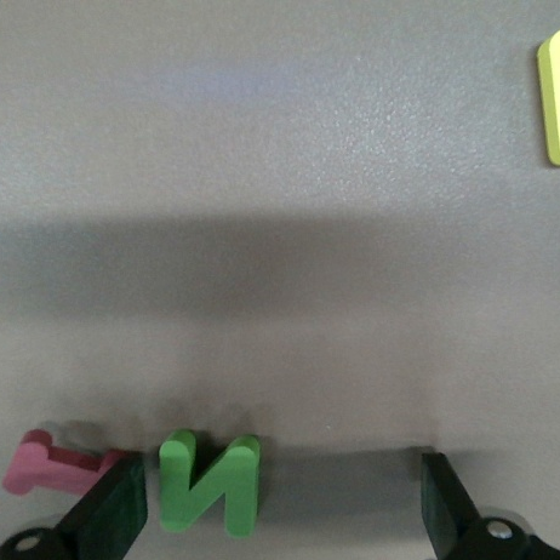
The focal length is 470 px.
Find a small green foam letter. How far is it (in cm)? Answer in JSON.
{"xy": [230, 478], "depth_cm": 14.1}
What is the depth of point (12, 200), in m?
0.134
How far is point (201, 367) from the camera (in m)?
0.142
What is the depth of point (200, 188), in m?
0.132
